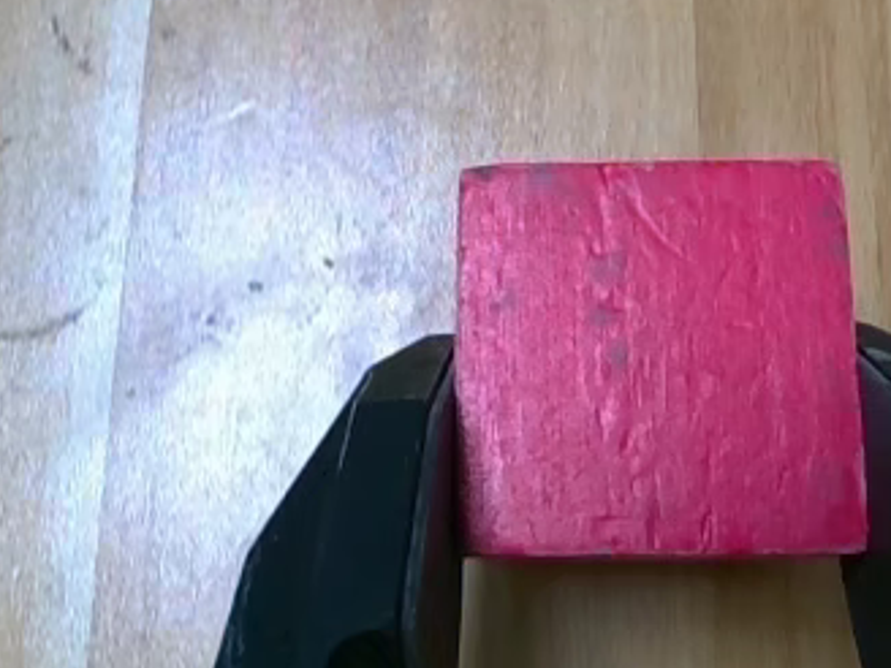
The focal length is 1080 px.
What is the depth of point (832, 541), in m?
0.101
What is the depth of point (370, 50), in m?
0.153
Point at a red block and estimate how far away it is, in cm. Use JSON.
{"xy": [658, 386], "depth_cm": 10.5}
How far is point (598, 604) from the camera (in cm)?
13.4
